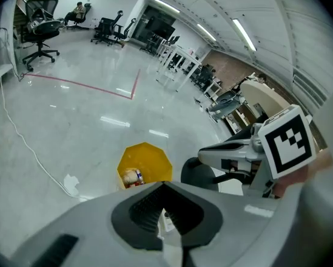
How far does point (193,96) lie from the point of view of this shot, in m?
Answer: Close to 2.589 m.
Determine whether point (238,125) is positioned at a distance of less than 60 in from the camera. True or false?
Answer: False
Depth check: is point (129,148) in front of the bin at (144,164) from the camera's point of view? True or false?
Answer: True
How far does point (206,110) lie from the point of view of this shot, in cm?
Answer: About 241.6 cm.
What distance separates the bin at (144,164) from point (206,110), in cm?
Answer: They're about 238.4 cm apart.
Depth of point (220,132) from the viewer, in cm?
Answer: Looks like 209.6 cm.
